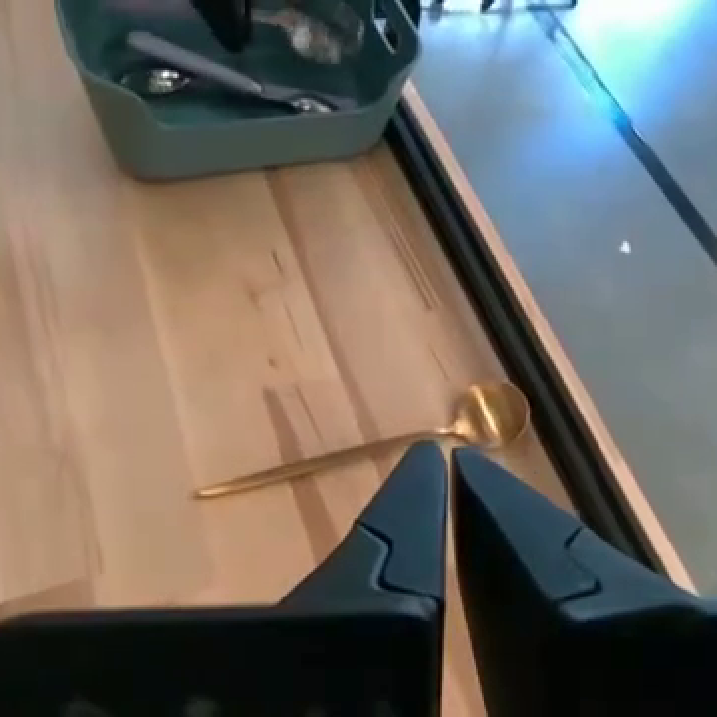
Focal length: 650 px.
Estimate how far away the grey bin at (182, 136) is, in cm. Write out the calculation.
Real size ≈ 18.1 cm
Opposite edges: (86, 90), (401, 90)
Size in the image = 401 − 86 = 315 px
Distance from the camera = focal length × real size ÷ size in the image = 650 × 18.1 ÷ 315 = 37.3 cm
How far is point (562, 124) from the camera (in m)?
1.97
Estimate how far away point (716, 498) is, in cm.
142.1
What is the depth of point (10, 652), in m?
0.03
